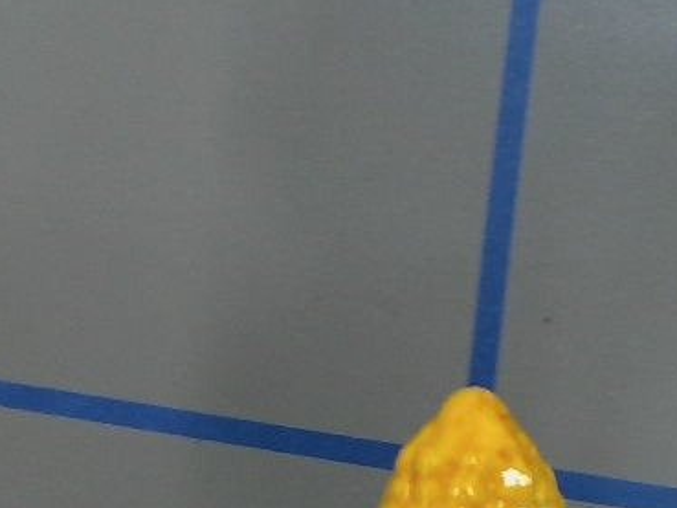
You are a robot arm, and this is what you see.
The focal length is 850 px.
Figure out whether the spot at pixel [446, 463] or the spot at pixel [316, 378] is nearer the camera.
The spot at pixel [446, 463]

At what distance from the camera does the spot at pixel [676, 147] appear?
Approximately 28.8 centimeters

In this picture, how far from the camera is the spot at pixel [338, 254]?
Approximately 31.0 centimeters

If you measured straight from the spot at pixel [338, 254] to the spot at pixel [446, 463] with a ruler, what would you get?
Approximately 16.1 centimeters

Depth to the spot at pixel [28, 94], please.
Approximately 33.2 centimeters

